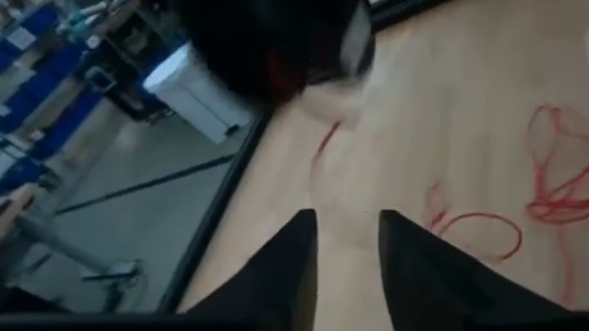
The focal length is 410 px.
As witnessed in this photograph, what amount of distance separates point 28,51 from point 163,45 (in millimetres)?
2004

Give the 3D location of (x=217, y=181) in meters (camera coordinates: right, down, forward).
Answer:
(-0.463, 0.096, 2.515)

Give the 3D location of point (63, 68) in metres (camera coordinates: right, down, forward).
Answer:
(-2.601, -1.099, 4.711)

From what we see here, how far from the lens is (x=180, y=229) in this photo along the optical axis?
2.421 metres

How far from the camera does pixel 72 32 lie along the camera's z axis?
358.0 cm

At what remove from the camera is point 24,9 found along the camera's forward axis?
4.558m

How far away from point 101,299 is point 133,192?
41.34 inches

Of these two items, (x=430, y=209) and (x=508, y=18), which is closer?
(x=430, y=209)

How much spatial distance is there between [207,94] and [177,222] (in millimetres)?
805

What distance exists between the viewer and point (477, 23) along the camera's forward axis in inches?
20.28

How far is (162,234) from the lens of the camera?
2.535 meters

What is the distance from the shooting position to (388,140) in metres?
0.482

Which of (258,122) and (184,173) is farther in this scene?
(184,173)

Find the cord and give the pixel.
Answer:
(576, 182)

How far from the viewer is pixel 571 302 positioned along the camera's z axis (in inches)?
10.06

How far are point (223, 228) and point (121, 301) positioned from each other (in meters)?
2.048

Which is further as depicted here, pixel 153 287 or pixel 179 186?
pixel 179 186

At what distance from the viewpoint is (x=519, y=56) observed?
1.409 feet
